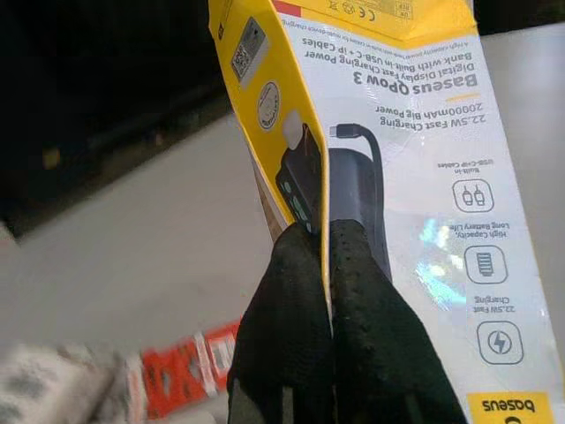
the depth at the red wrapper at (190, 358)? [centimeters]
28.8 cm.
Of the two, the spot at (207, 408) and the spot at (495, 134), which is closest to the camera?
I'd say the spot at (495, 134).
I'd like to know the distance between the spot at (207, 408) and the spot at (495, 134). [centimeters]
I get 24.2 cm.
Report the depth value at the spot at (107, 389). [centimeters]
Estimated at 27.3 cm.
